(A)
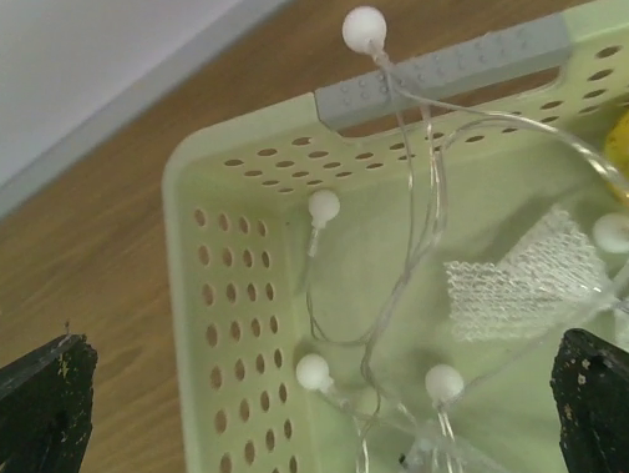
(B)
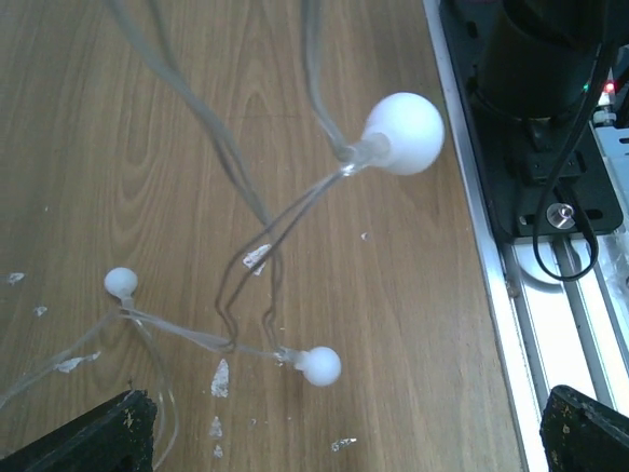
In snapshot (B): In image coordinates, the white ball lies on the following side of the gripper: left.
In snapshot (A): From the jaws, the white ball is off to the right as seen in the photo.
